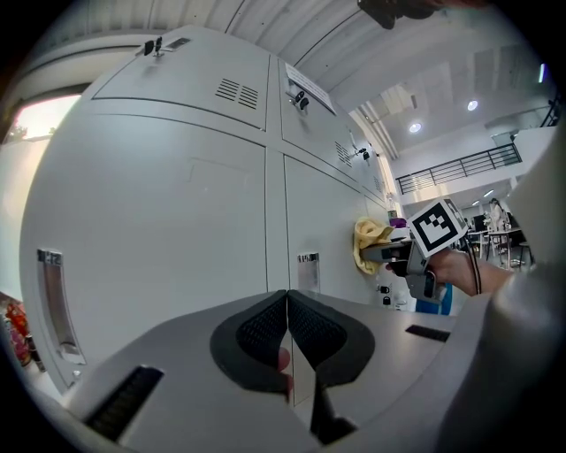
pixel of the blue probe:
No blue probe in view
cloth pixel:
<368, 242>
